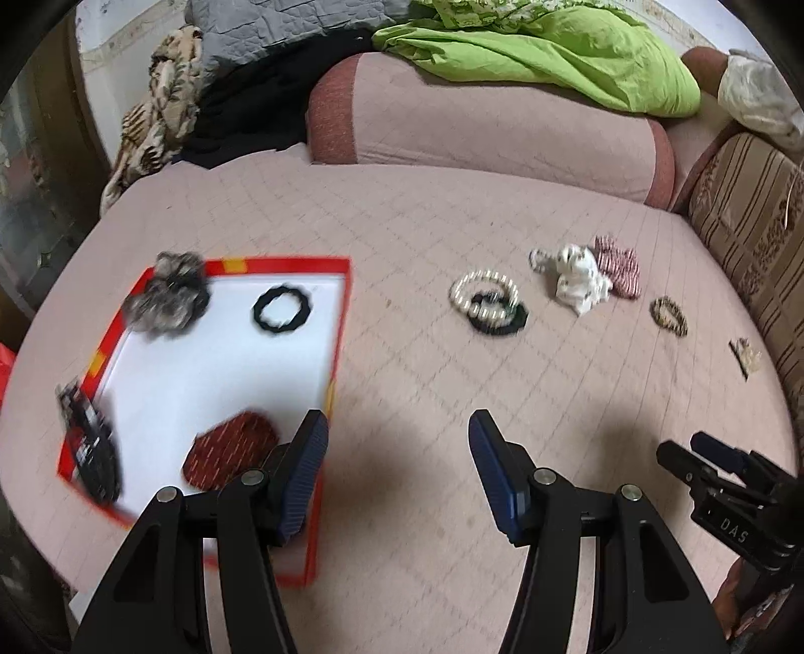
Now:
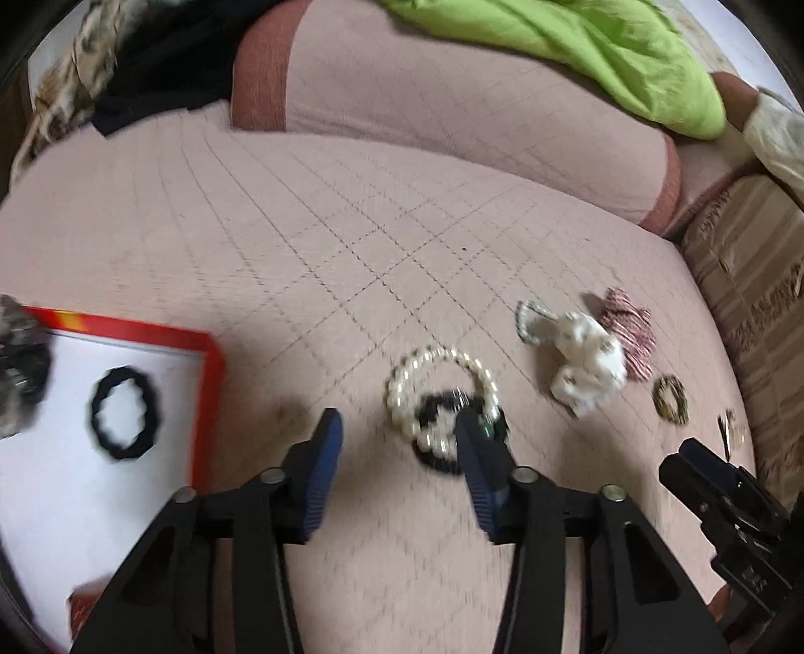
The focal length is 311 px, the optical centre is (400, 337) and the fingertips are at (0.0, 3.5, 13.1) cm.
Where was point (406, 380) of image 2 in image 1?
[461, 288]
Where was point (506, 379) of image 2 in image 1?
[524, 290]
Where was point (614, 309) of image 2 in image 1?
[601, 249]
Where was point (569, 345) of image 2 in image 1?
[561, 264]
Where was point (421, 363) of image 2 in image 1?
[469, 280]
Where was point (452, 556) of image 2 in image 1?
[499, 383]
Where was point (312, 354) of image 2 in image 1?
[405, 276]
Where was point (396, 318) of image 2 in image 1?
[452, 259]
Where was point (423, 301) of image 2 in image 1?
[468, 250]
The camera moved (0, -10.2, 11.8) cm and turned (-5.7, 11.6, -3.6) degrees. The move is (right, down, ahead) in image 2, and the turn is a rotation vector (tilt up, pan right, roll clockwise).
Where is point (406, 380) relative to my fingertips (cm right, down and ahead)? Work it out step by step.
In image 1: (461, 288)
Lens distortion: small
Corrected for the turn = (461, 288) rotated by (5.7, -11.6, 3.6) degrees = (402, 259)
Shift in y = 259 - 380 = -121 px
Pixels from centre = 259 - 337 = -78 px
Depth = (focal length * move down - pixels from centre * move ahead) / shift = (311 * (-10.2) - (-78) * 11.8) / (-121) = (-3172.2 - (-920.4)) / (-121) = -2251.8 / (-121) = 18.6 cm
Right of the camera = (x - centre x) * depth / focal length = (406 - 400) * 18.6 / 311 = 0.4 cm
Down from the camera = (y - centre y) * depth / focal length = (380 - 337) * 18.6 / 311 = 2.6 cm
Offset = (right, down, depth) - fingertips = (0.4, 2.6, 18.6) - (0.0, 3.5, 13.1) = (0.4, -0.9, 5.5) cm
Between the fingers? no
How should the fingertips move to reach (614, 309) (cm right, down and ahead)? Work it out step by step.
In image 1: (601, 249)
Lens distortion: too large to triangulate
Depth ≈ 22.3 cm
Right of the camera ≈ 18.7 cm
Down from the camera ≈ -2.4 cm
Offset = (right, down, depth) - fingertips = (18.7, -2.4, 22.3) - (0.0, 3.5, 13.1) = (18.7, -5.9, 9.2) cm
Between the fingers? no
